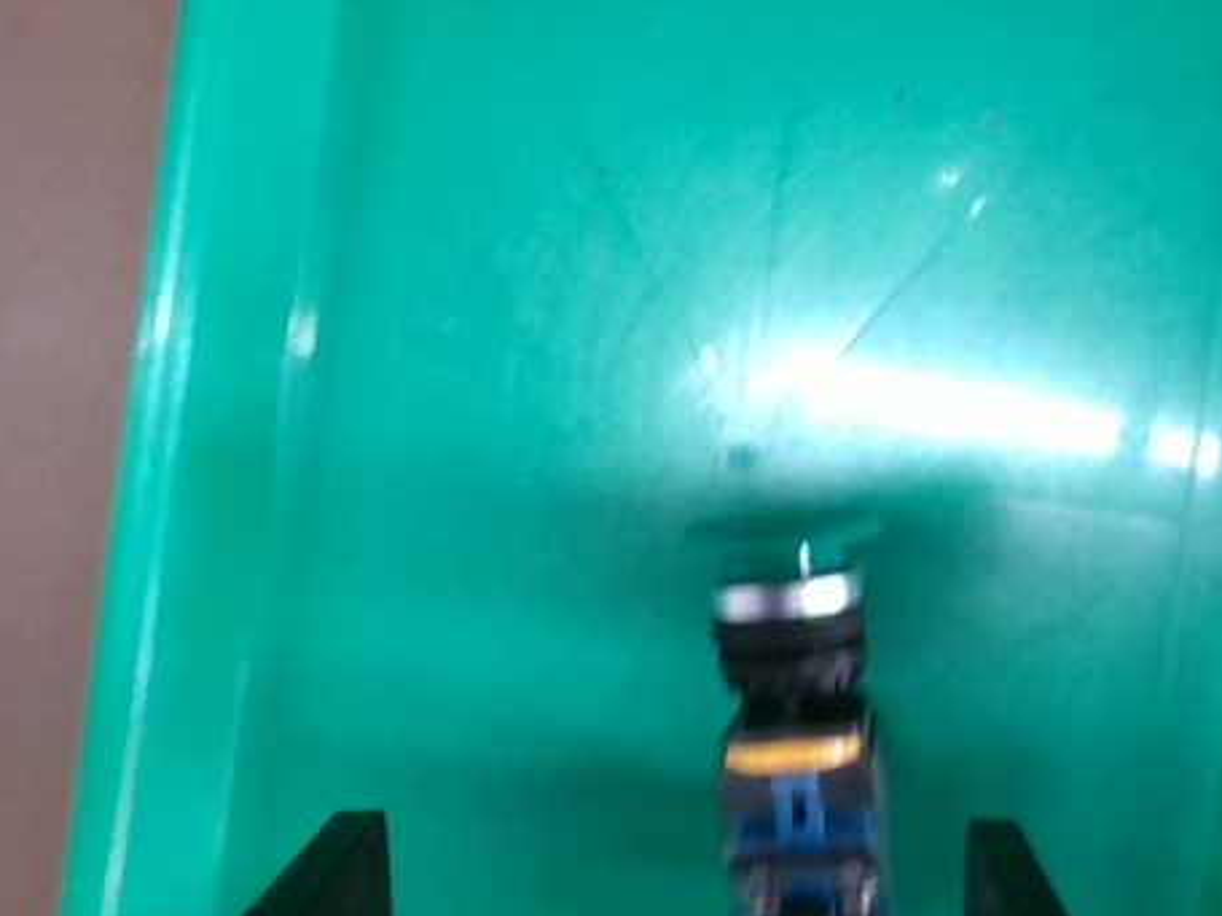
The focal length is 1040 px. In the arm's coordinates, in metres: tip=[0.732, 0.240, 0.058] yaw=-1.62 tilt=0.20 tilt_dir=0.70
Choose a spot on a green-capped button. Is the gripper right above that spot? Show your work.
Green-capped button: at (801, 750)
Going straight down, the gripper lands at: (713, 806)
Error right in the image: about 0.016 m
Error up in the image: about 0.011 m
Image right, in the arm's axes = (cos(yaw), sin(yaw)) = (cos(-1.62), sin(-1.62)) = (-0.049, -0.999)
Image up, in the arm's axes = (-sin(yaw), cos(yaw)) = (0.999, -0.049)
Move = error right * image right + error up * image up = 0.016 * (-0.049, -0.999) + 0.011 * (0.999, -0.049) = (0.010, -0.017) m
New position = tip + move = (0.732, 0.240) + (0.010, -0.017) = (0.742, 0.223) m
Length of the move = sqrt(0.010^2 + (-0.017)^2) = 0.01972 m
Lined up (within 0.02 m)? 0.01972 < 0.02, so yes
